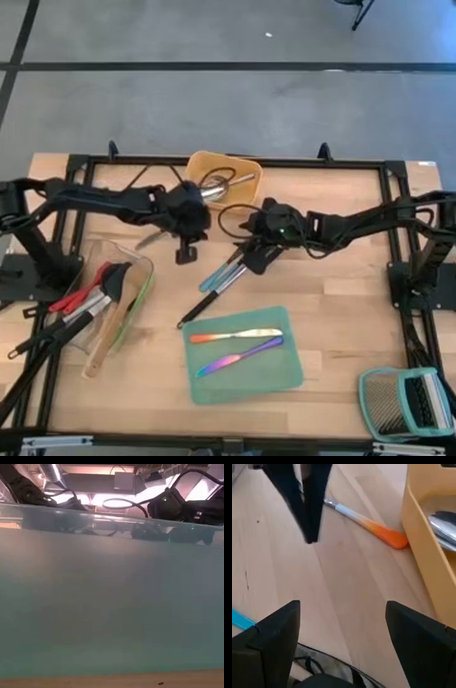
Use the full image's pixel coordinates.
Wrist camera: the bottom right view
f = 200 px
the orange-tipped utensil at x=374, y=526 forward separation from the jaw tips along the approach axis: 149 mm
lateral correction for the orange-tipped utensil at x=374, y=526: right
